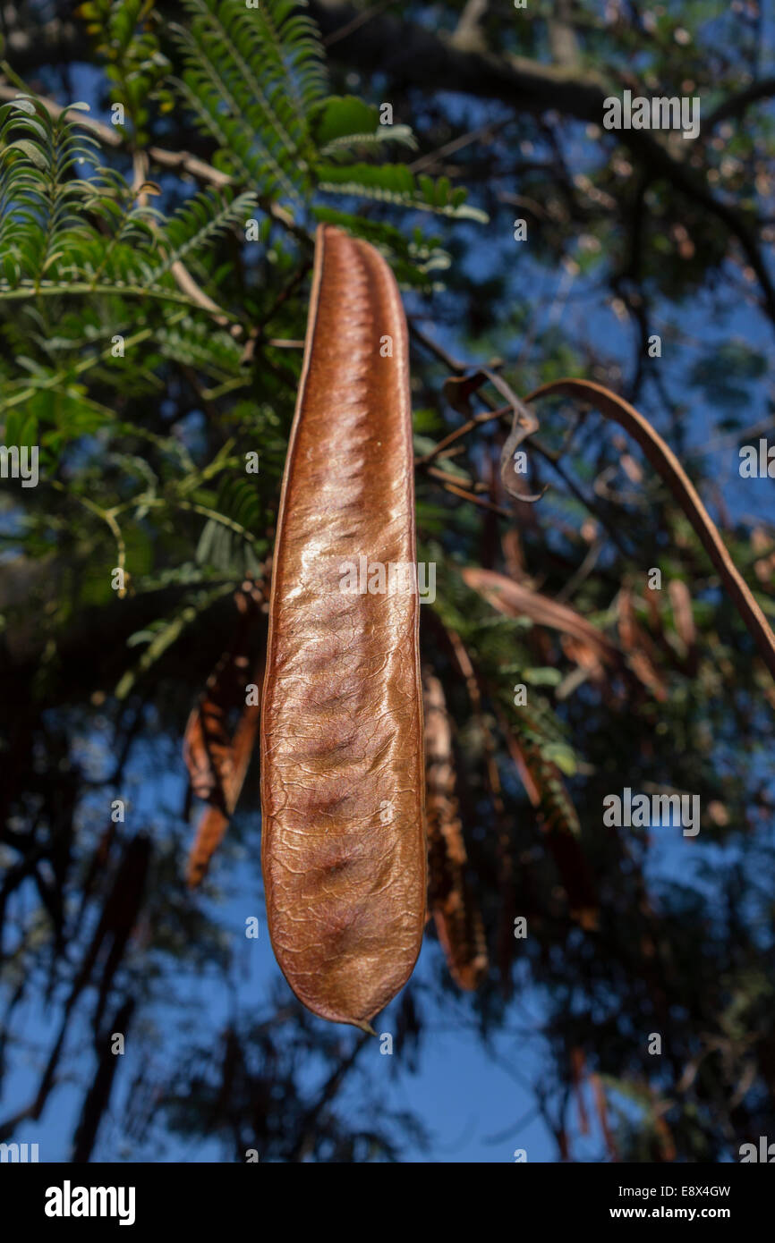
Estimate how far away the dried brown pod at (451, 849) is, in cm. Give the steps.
Opposite edges: (423, 673), (473, 990)
Physical size ≈ 6.3 cm
Size in the image = √((473 - 423)² + (990 - 673)²) = 321 px
Focal length ≈ 1990 px
Depth = focal length · physical size / size in the image = 1990 · 6.3 / 321 = 39.1 cm
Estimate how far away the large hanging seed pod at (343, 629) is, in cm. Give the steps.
Opposite edges: (343, 230), (343, 1024)
Physical size ≈ 10.3 cm
Size in the image = 1024 - 230 = 794 px
Depth = focal length · physical size / size in the image = 1990 · 10.3 / 794 = 25.8 cm
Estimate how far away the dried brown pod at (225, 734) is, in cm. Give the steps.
Opposite edges: (264, 582), (186, 880)
Physical size ≈ 5.9 cm
Size in the image = √((264 - 186)² + (880 - 582)²) = 308 px
Depth = focal length · physical size / size in the image = 1990 · 5.9 / 308 = 38.1 cm
